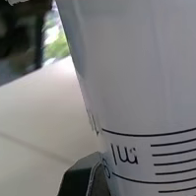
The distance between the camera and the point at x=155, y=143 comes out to 7.5 cm.
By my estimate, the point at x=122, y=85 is 7.5 cm from the camera.
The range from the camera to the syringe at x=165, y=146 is 7.5 cm.
